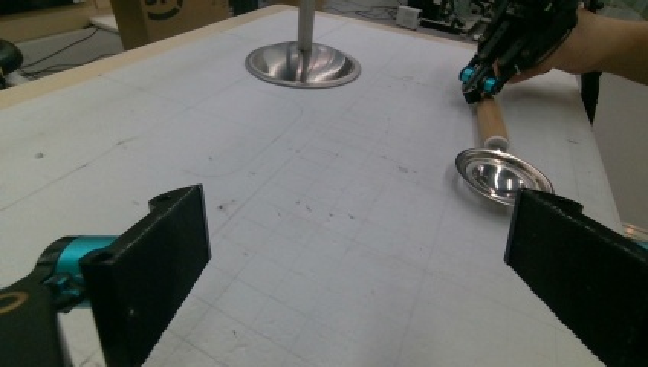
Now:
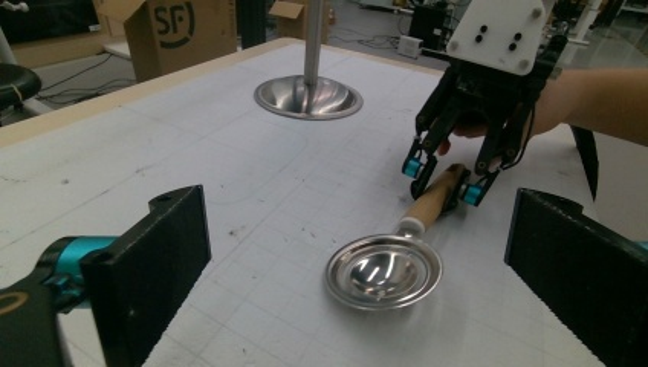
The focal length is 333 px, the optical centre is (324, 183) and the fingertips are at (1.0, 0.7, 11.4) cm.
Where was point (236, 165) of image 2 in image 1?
[225, 136]
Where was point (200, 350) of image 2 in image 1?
[187, 333]
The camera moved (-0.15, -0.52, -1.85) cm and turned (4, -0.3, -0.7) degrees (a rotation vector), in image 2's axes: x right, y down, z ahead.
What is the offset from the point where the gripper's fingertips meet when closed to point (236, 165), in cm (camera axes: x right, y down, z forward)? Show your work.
Match in image 1: (225, 136)
Lens distortion: small
With the camera's turn undone = (225, 136) rotated by (-4, 0.3, 0.7) degrees = (228, 158)
Shift in x = 228 − 236 = -8 px, too small to triangulate
Depth ≈ 31.3 cm
Right of the camera = (x − centre x) × depth ÷ focal length = (236 − 324) × 31.3 ÷ 333 = -8.3 cm
Down from the camera = (y − centre y) × depth ÷ focal length = (165 − 183) × 31.3 ÷ 333 = -1.7 cm
From the fingertips = (right, down, depth) − fingertips = (-8.3, -1.7, 31.3) − (1.0, 0.7, 11.4) = (-9.3, -2.4, 19.9) cm
Would the fingertips close on that exact spot? no
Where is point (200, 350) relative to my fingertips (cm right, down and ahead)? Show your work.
Match in image 1: (187, 333)
Lens distortion: small
With the camera's turn undone = (187, 333) rotated by (-4, 0.3, 0.7) degrees = (182, 360)
Shift in x = 182 − 200 = -18 px
Pixels from centre = 182 − 324 = -142 px
Depth = (focal length × move right − pixels from centre × move ahead) ÷ shift = (333 × (-0.15) − (-142) × (-1.85)) ÷ (-18) = (-49.95 − 262.7) ÷ (-18) = -312.65 ÷ (-18) = 17.4 cm
Right of the camera = (x − centre x) × depth ÷ focal length = (200 − 324) × 17.4 ÷ 333 = -6.5 cm
Down from the camera = (y − centre y) × depth ÷ focal length = (350 − 183) × 17.4 ÷ 333 = 8.7 cm
From the fingertips = (right, down, depth) − fingertips = (-6.5, 8.7, 17.4) − (1.0, 0.7, 11.4) = (-7.5, 8.0, 6.0) cm
Would the fingertips close on that exact spot? no
